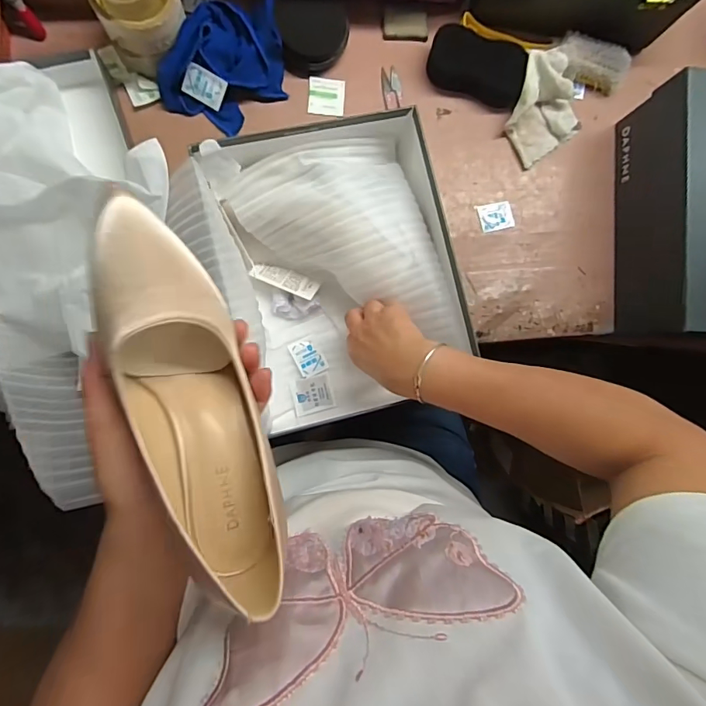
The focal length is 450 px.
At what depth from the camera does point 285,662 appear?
0.814 feet

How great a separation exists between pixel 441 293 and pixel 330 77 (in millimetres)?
319

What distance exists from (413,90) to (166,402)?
51.6 cm

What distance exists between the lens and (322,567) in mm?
313

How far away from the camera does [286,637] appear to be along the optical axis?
26.1cm

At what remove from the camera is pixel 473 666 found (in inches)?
8.68

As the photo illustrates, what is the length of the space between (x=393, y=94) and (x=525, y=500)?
1.053m

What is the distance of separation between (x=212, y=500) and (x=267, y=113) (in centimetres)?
48.5

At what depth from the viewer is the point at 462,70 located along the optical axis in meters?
0.575

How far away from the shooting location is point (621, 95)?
2.069ft

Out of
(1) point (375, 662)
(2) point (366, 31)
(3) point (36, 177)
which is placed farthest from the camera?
(2) point (366, 31)

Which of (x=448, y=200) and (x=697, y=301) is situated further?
(x=448, y=200)

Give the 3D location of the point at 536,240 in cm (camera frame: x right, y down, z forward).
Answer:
(24.5, -15.0, 60.7)

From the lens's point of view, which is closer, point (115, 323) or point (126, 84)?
point (115, 323)

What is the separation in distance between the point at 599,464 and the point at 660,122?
1.472 feet

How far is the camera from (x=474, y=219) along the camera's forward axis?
0.596 m

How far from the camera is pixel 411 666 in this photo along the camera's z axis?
231mm

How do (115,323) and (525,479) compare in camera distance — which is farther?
(525,479)

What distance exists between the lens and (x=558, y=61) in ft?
1.880

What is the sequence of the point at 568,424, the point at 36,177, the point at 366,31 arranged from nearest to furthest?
the point at 568,424 → the point at 36,177 → the point at 366,31

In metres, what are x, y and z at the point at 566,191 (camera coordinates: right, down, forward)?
(0.289, -0.218, 0.613)

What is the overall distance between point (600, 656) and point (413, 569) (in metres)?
0.101

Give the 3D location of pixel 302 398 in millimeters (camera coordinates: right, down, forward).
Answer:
(-61, 55, 546)
